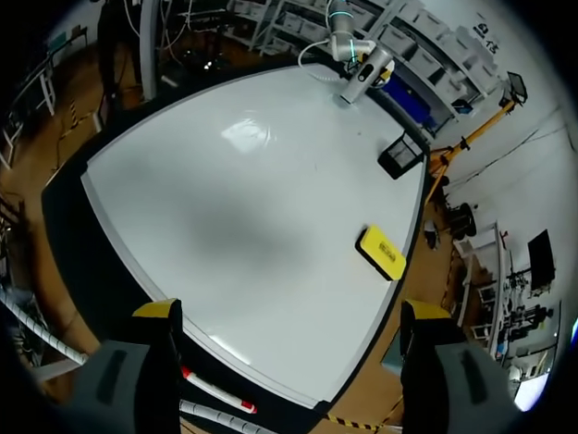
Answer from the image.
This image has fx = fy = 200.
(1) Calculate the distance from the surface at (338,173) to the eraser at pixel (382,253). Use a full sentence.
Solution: The Euclidean distance from the surface at (338,173) to the eraser at pixel (382,253) measures 17.7 cm.
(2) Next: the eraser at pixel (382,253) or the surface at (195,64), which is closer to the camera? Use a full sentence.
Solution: Out of the eraser at pixel (382,253) and the surface at (195,64), closest to the camera is the eraser at pixel (382,253).
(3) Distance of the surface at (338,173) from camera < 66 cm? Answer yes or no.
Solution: Yes.
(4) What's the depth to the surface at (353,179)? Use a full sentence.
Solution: The distance from the camera to the surface at (353,179) comes out to 38.8 cm.
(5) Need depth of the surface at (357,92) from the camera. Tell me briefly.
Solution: The surface at (357,92) is at a depth of 40.5 cm.
